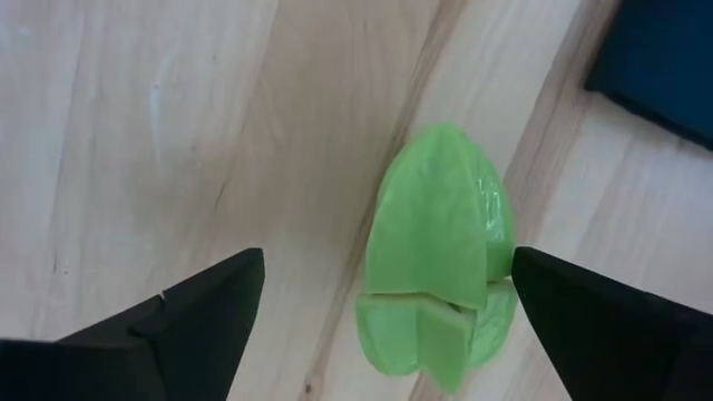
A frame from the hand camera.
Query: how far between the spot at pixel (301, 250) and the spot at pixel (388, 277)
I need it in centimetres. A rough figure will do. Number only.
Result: 4
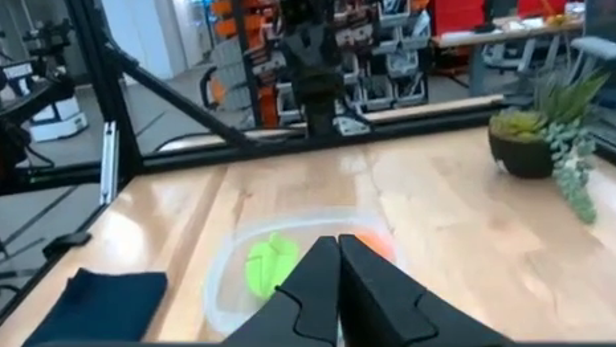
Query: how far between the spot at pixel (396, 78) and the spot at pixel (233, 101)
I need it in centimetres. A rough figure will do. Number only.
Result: 107
